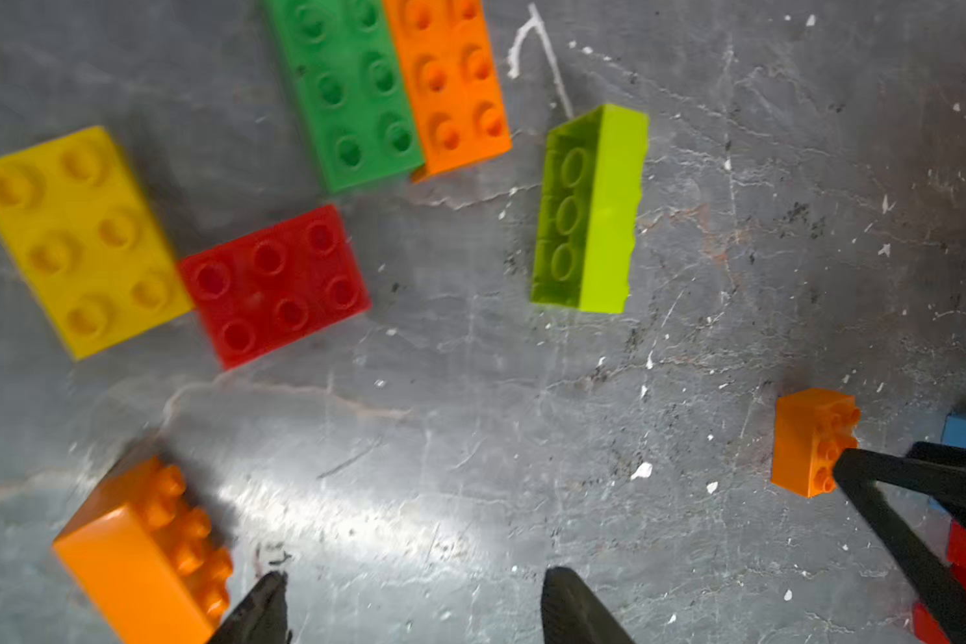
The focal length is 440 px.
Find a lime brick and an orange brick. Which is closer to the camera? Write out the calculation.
Lime brick: at (599, 145), depth: about 14.4 cm
Orange brick: at (131, 546), depth: about 11.6 cm
Comparison: 11.6 < 14.4
Closer to the camera: orange brick
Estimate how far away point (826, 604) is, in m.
0.29
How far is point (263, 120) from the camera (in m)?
0.14
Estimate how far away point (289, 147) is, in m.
0.14
